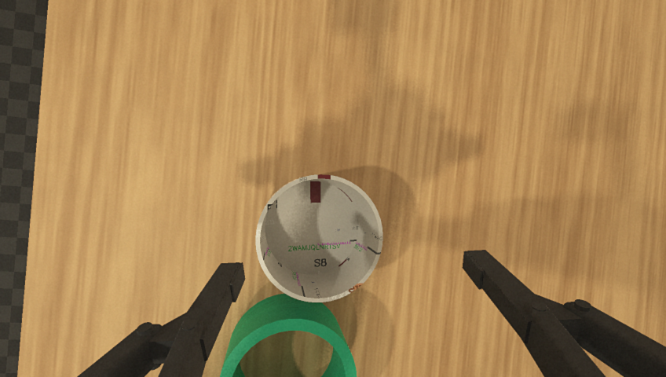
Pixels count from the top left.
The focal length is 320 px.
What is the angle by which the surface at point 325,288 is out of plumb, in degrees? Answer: 1
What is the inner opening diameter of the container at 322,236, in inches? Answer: 3.1
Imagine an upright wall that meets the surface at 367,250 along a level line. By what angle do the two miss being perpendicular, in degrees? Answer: 89
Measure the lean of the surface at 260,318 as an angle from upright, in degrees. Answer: 0
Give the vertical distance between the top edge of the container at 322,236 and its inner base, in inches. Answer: 1.9
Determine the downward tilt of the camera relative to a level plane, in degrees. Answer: 80
